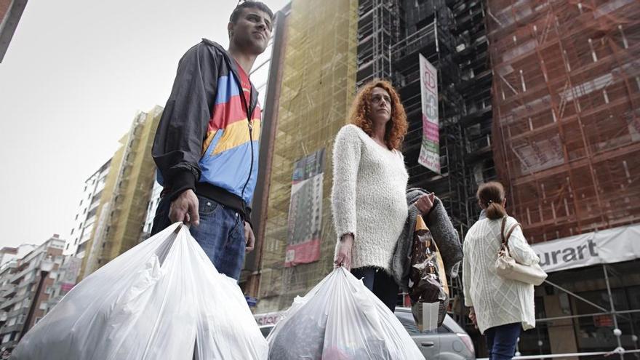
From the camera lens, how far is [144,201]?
3128cm

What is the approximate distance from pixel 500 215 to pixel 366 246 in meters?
1.29

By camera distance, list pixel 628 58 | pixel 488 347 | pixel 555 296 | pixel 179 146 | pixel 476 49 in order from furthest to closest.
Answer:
1. pixel 476 49
2. pixel 555 296
3. pixel 628 58
4. pixel 488 347
5. pixel 179 146

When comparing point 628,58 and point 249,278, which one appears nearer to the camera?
point 628,58

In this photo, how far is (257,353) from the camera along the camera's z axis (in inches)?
41.9

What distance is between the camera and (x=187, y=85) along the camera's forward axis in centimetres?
144

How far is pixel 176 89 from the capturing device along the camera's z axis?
4.65ft

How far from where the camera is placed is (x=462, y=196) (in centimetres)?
1320

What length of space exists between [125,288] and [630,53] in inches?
433

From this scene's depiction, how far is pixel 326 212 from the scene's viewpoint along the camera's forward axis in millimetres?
14703

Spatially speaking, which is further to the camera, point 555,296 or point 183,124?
point 555,296

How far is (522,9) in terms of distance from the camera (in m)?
11.7

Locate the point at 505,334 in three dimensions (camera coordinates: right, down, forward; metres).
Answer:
(1.02, 0.85, 2.29)

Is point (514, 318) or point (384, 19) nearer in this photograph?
point (514, 318)

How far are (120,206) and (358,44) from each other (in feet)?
78.5

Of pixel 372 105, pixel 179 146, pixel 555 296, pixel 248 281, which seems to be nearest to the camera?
pixel 179 146

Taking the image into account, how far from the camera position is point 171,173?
1.26m

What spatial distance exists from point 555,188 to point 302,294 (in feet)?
29.1

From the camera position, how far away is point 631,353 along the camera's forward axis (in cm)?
896

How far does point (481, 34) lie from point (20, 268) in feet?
222

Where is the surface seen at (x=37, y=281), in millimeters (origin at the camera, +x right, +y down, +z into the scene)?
(-33294, 11912, 49156)

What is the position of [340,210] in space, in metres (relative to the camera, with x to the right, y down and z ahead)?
(0.08, 0.12, 1.69)

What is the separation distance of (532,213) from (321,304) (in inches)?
382
